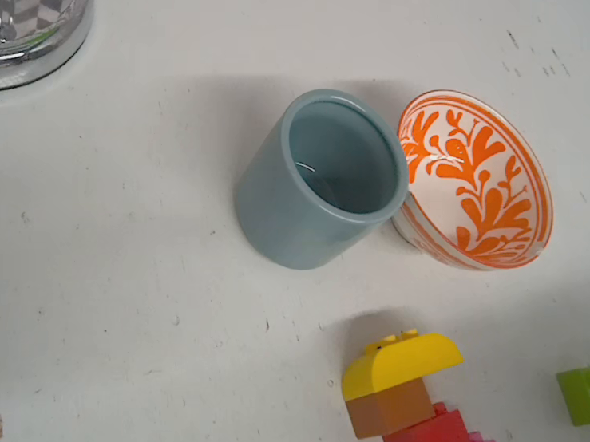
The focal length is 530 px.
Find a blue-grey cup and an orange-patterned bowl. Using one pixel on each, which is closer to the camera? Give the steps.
Blue-grey cup: pixel (336, 163), depth ~ 32.7 cm
Orange-patterned bowl: pixel (474, 214), depth ~ 37.3 cm
Compare the depths: 32.7 < 37.3
Answer: blue-grey cup
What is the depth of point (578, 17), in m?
0.581
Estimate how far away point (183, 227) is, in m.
0.312
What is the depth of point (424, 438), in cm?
27.8
